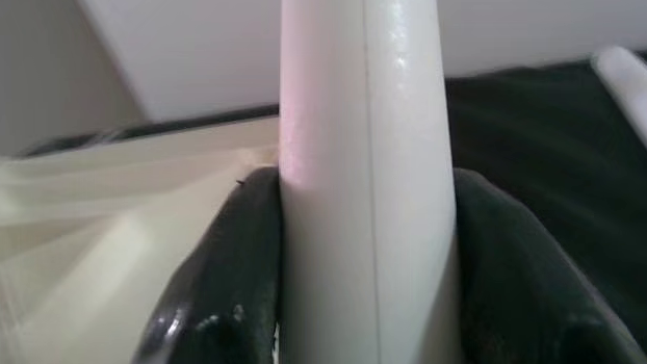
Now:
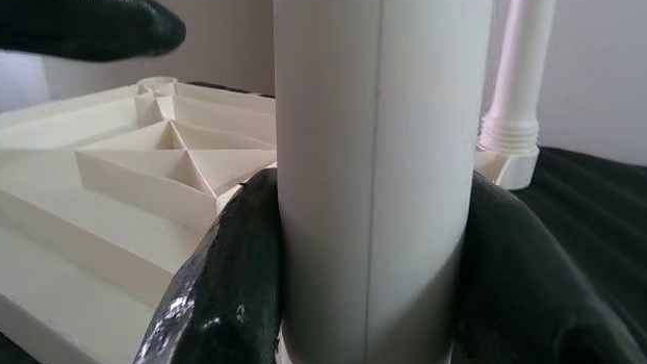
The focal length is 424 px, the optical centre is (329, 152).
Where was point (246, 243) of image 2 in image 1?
on the gripper
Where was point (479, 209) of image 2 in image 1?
on the gripper
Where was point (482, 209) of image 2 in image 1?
on the gripper
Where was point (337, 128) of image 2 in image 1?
moved
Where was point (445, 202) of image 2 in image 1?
moved
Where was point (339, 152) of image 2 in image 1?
moved
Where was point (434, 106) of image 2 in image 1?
moved
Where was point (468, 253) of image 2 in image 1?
on the gripper
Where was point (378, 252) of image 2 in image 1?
moved
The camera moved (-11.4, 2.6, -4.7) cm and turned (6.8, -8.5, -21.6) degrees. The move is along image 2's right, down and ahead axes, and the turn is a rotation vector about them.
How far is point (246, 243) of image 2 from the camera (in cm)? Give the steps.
Match in image 1: it moves with the camera, so can't triangulate
Depth by eye ≈ 6.5 cm
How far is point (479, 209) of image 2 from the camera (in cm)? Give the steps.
Match in image 1: it moves with the camera, so can't triangulate
Depth by eye ≈ 7.0 cm
